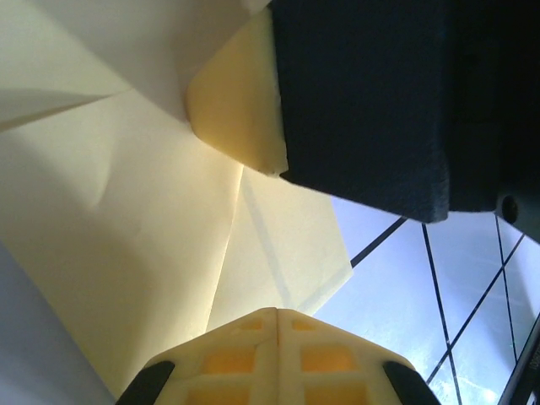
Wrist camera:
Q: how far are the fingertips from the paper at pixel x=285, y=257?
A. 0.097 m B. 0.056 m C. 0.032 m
C.
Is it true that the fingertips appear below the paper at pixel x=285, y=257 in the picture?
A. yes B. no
A.
